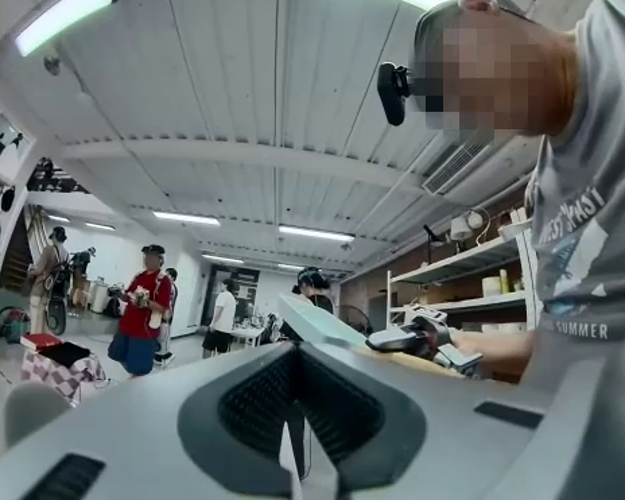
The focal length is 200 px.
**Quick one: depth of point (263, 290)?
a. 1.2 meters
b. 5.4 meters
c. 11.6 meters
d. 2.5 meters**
b

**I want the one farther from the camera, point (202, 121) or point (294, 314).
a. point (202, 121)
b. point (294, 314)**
a

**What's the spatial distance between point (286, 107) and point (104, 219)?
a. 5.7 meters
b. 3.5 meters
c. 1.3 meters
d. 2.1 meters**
a

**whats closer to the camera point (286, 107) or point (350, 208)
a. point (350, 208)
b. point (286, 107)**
b

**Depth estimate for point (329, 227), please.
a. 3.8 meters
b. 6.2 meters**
a

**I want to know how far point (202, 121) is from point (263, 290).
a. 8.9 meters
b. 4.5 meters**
b

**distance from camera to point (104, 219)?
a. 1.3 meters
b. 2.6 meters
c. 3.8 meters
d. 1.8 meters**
c

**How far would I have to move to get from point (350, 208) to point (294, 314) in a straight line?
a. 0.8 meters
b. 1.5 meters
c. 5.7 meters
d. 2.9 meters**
d

